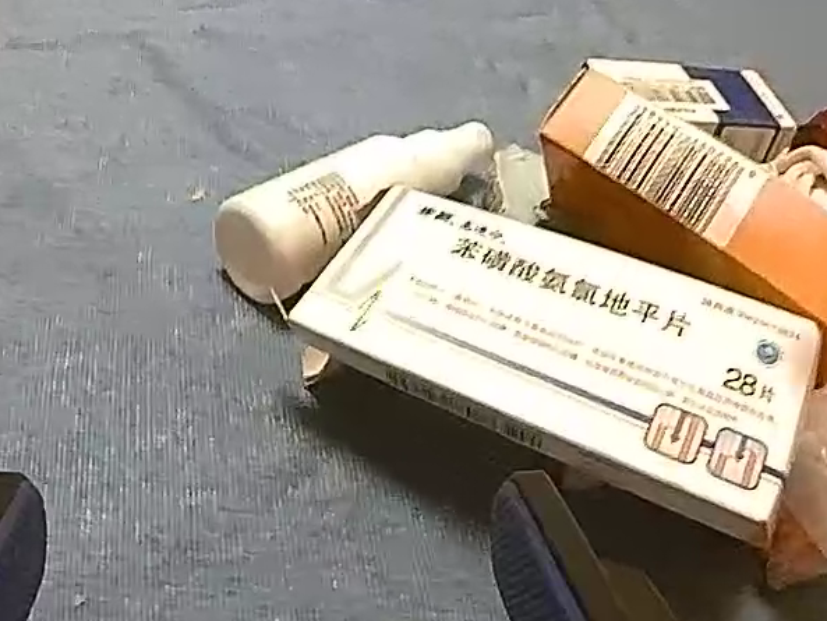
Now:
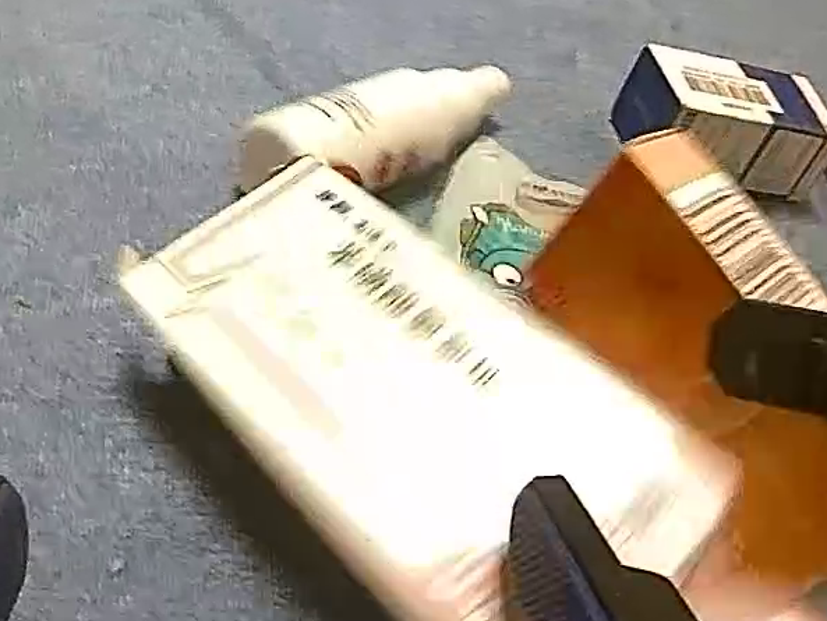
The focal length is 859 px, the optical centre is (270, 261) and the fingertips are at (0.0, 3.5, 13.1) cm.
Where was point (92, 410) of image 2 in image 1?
[57, 462]
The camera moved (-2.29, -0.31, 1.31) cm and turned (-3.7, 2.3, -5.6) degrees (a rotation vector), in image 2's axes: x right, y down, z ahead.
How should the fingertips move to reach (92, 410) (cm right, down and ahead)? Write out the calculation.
Match in image 1: (57, 462)
Lens distortion: too large to triangulate
Depth ≈ 17.9 cm
Right of the camera = (x - centre x) * depth / focal length = (92 - 270) * 17.9 / 859 = -3.7 cm
Down from the camera = (y - centre y) * depth / focal length = (410 - 261) * 17.9 / 859 = 3.1 cm
Offset = (right, down, depth) - fingertips = (-3.7, 3.1, 17.9) - (0.0, 3.5, 13.1) = (-3.7, -0.4, 4.8) cm
Between the fingers? no
